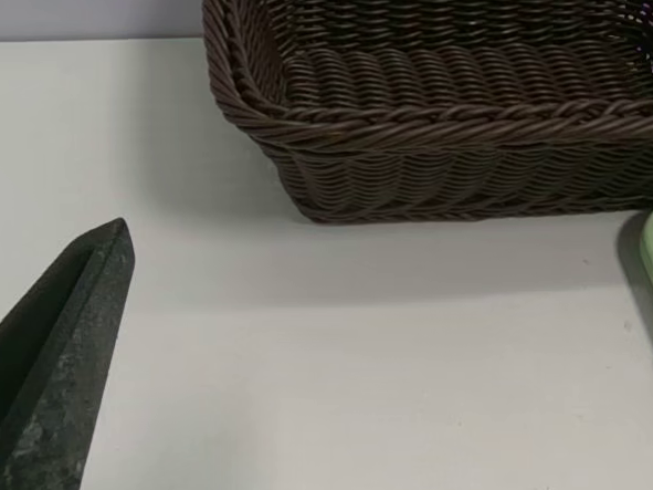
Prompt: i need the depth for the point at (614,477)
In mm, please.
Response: 291

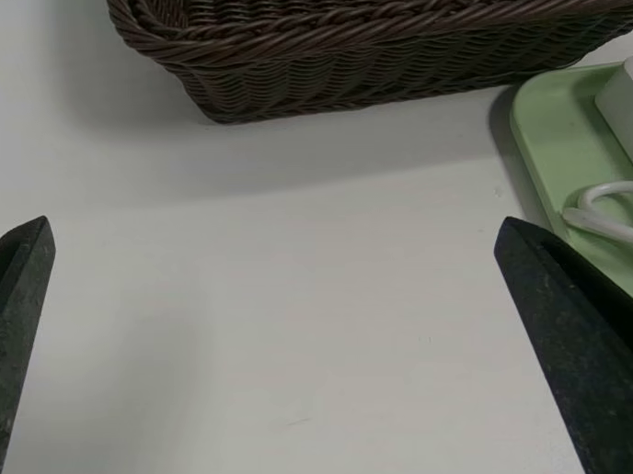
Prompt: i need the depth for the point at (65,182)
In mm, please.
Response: 325

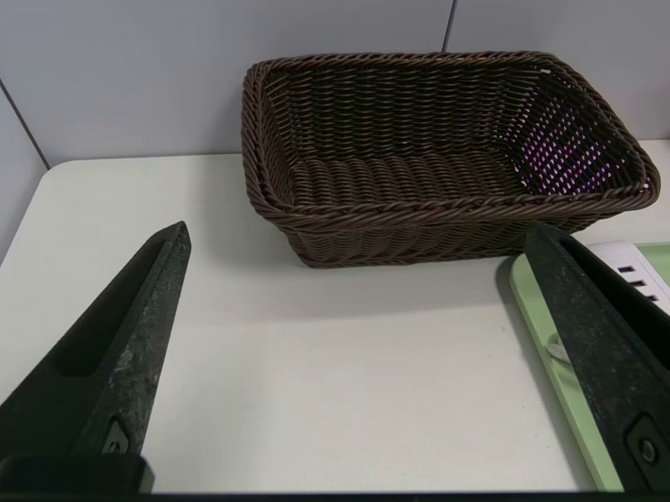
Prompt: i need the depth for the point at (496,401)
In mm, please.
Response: 318

